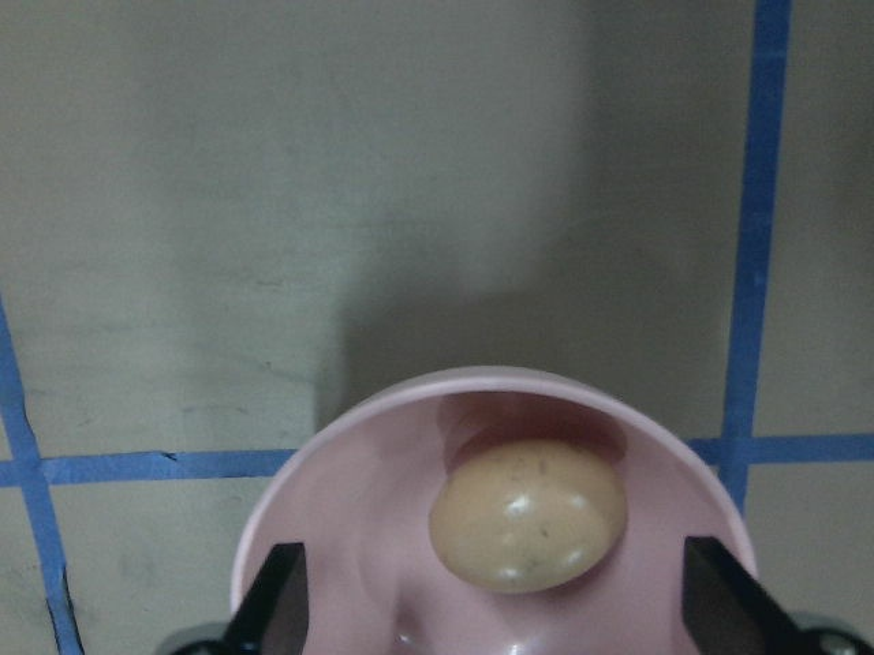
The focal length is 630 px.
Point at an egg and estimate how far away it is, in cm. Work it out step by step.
Location: (526, 515)
Opposite edges: (429, 516), (626, 516)
Apparent size = 626 - 429 = 197 px
True size: about 5.9 cm
Depth = focal length * true size / apparent size = 630 * 5.9 / 197 = 18.9 cm
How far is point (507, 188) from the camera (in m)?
0.19
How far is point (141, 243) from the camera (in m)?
0.20
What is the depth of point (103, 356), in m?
0.21
